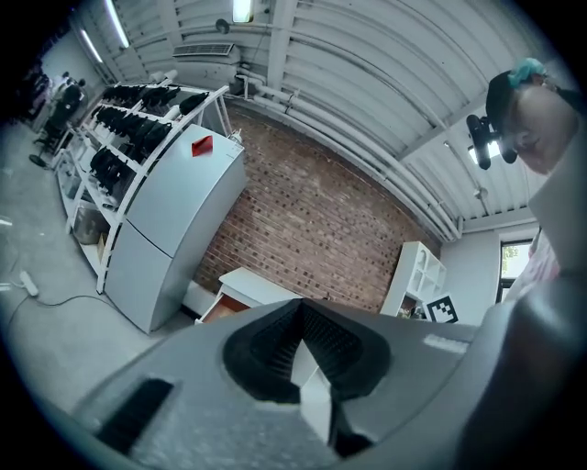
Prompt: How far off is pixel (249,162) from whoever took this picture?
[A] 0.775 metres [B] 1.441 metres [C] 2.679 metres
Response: [B]

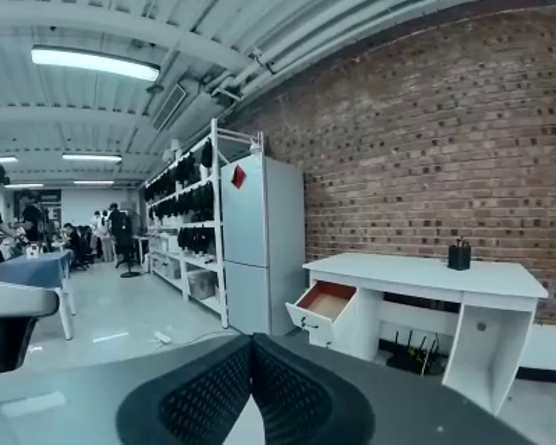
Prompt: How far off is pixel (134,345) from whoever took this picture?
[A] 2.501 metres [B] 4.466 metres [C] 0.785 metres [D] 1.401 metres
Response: [D]

